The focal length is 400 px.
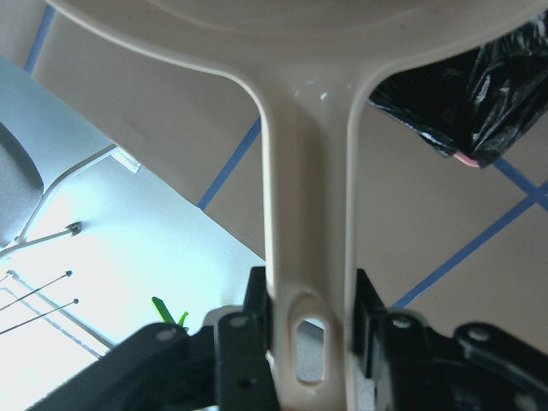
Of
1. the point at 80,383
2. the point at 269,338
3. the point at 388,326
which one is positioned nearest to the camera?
the point at 80,383

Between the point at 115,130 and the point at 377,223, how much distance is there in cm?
30.6

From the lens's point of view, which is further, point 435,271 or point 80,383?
point 435,271

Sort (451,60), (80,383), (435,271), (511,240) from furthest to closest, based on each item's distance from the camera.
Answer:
1. (435,271)
2. (511,240)
3. (451,60)
4. (80,383)

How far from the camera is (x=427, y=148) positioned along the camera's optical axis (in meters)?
0.36

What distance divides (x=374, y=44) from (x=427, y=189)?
0.887 feet

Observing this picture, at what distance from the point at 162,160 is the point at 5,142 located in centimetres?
88.3

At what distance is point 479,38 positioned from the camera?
12.2 cm

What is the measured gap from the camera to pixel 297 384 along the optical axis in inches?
5.51

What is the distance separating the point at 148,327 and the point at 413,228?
331 mm

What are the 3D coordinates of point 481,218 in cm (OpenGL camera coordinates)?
(19.0, -1.3, -37.0)

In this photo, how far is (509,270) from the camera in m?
0.38

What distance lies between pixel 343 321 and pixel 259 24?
113mm

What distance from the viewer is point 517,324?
0.39m

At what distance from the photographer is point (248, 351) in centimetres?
9.3

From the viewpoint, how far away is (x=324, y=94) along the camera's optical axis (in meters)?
0.12

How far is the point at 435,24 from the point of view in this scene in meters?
0.13

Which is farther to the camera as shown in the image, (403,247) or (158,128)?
(158,128)

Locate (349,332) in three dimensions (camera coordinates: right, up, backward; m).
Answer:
(0.024, -0.043, -0.134)

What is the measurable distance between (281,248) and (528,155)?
308 millimetres

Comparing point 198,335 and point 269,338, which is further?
point 269,338

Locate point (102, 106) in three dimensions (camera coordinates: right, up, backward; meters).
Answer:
(-0.196, 0.109, -0.442)

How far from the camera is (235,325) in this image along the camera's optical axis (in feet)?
0.34
